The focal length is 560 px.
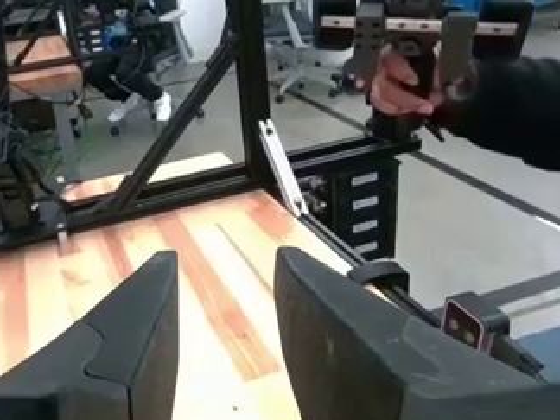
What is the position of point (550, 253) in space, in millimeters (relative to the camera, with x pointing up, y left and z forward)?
(-161, -1026, 2389)

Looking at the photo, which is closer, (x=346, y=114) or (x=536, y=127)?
(x=536, y=127)

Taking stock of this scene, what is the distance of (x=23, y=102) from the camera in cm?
189.8

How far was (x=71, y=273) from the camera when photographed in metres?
0.680

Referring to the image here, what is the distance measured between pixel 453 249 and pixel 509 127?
6.369 feet

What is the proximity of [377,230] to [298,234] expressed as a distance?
285 millimetres

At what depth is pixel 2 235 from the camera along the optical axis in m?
0.731

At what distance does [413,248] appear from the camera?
247.6 cm

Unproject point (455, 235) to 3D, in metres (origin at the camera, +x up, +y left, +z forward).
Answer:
(-0.105, -0.724, 2.546)

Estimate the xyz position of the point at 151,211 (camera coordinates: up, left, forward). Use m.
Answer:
(-0.003, 0.193, 0.818)

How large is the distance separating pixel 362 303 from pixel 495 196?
2942 millimetres

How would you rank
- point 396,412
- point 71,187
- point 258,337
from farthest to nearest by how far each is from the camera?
1. point 71,187
2. point 258,337
3. point 396,412

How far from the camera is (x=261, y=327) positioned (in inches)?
22.90

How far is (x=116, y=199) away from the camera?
80.0cm

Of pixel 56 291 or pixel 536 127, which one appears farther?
pixel 56 291

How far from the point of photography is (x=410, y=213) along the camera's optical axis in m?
2.744

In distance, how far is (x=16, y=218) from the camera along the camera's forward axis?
737 mm

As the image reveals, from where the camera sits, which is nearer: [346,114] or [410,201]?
[410,201]

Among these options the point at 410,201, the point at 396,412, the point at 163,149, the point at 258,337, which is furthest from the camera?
the point at 410,201

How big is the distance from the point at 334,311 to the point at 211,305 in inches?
21.63

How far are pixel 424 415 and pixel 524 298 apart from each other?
224.0 cm

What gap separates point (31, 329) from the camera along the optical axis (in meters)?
0.582

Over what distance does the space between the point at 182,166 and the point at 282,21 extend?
3627 mm
